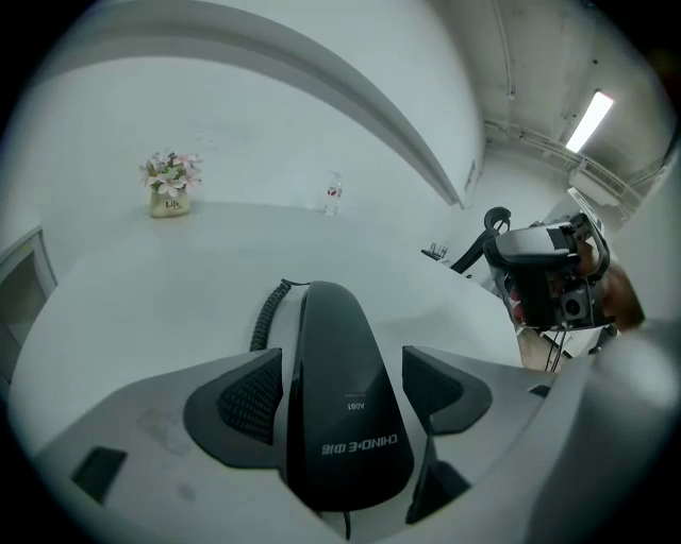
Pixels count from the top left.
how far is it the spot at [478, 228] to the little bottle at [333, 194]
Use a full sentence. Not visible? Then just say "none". The spot at [478, 228] and the little bottle at [333, 194] sit about 318.0 centimetres from each other.
